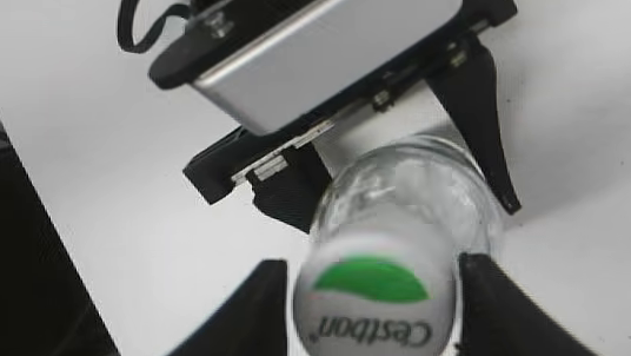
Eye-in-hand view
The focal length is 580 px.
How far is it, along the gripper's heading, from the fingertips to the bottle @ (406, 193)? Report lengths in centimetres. 3.9 centimetres
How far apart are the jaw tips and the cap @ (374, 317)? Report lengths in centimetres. 1.5 centimetres
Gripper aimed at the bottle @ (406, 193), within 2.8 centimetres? Yes
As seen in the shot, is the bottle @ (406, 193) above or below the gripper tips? Above
